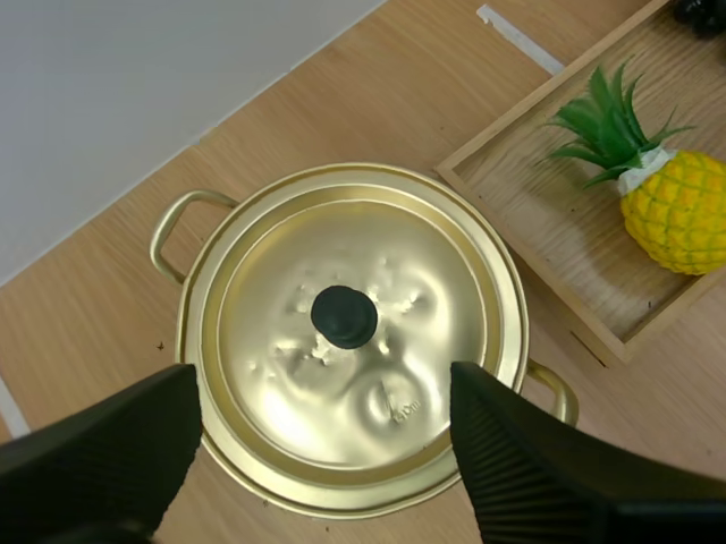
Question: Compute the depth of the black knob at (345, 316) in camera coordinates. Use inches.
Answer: 7.4 inches.

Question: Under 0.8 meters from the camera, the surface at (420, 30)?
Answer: Yes.

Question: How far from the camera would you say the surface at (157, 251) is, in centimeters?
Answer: 21.7 centimeters.

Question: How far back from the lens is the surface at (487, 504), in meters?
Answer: 0.088 meters.

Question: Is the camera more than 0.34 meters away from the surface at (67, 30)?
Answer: No.

